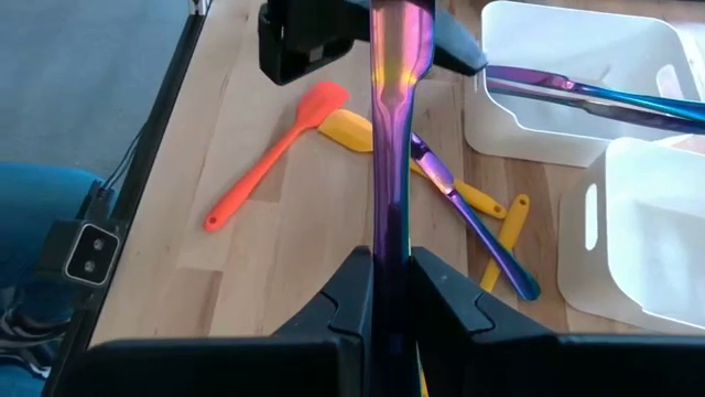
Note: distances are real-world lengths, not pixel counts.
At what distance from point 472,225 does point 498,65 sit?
195mm

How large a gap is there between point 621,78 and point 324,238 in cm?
35.8

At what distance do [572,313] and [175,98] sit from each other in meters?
0.454

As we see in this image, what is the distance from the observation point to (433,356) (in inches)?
3.09

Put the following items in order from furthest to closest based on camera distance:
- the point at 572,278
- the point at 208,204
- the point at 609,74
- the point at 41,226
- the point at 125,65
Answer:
1. the point at 125,65
2. the point at 41,226
3. the point at 609,74
4. the point at 208,204
5. the point at 572,278

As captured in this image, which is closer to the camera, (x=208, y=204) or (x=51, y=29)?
(x=208, y=204)

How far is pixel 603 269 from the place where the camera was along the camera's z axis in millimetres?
259

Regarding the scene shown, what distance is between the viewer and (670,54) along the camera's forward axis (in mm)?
343

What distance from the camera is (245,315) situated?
0.302 meters

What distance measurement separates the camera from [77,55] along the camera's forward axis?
1.504m

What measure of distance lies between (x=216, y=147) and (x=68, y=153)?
4.315 feet

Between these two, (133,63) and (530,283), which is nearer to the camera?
(530,283)

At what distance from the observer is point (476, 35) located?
45.0 centimetres

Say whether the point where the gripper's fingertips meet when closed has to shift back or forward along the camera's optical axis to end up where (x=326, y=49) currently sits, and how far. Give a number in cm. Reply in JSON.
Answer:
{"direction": "forward", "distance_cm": 9.1}

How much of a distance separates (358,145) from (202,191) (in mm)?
162

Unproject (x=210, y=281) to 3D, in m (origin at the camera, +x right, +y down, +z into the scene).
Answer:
(-0.131, 0.073, 0.313)

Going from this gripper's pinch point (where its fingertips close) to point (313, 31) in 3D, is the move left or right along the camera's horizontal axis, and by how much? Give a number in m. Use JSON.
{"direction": "left", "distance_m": 0.030}

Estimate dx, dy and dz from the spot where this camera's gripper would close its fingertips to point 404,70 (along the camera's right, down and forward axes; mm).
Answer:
(4, -59, 5)

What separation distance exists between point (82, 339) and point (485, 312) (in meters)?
0.349

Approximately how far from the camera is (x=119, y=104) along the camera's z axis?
4.605ft

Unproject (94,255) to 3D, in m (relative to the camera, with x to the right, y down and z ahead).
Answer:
(-0.215, 0.046, 0.287)

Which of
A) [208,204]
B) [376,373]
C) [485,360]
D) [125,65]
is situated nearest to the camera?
[485,360]

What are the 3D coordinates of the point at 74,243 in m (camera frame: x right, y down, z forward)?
(-0.217, 0.034, 0.269)

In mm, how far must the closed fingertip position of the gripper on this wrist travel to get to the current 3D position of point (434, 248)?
234

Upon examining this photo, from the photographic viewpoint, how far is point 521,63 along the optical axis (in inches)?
16.21

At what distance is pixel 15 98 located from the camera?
140.5 centimetres

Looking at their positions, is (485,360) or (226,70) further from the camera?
(226,70)
